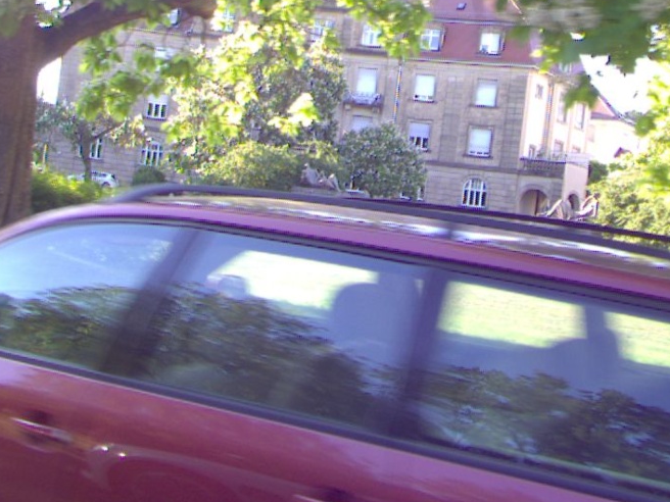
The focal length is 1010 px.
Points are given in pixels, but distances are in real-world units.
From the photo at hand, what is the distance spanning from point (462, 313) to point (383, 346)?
1532 mm

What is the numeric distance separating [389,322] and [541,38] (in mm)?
3332

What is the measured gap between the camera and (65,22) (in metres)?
12.0

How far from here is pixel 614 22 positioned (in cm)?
599

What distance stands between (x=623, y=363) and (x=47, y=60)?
1039 cm

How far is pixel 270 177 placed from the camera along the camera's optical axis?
55468mm

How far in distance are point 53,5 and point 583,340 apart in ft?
32.2

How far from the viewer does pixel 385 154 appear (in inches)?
2584

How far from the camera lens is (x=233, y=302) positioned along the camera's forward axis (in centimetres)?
281

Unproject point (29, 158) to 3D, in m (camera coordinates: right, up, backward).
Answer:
(-3.72, 1.09, -12.35)

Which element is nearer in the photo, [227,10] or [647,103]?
[647,103]

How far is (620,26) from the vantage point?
5.90 metres

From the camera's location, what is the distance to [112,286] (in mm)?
2825

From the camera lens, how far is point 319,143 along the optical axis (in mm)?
71897

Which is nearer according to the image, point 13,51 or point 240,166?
point 13,51

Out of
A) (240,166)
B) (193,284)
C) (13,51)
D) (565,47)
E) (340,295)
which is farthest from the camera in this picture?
(240,166)

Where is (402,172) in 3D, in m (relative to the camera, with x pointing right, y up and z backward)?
(4.49, 4.97, -66.45)

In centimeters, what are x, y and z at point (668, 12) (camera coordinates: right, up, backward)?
(206, 142, -612)

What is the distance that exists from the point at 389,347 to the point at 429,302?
1.61 m

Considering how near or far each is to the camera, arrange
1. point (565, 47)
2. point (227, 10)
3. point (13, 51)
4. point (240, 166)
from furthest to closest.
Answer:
point (240, 166) > point (227, 10) > point (13, 51) > point (565, 47)

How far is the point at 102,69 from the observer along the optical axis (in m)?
14.1

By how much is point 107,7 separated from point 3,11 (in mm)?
1063
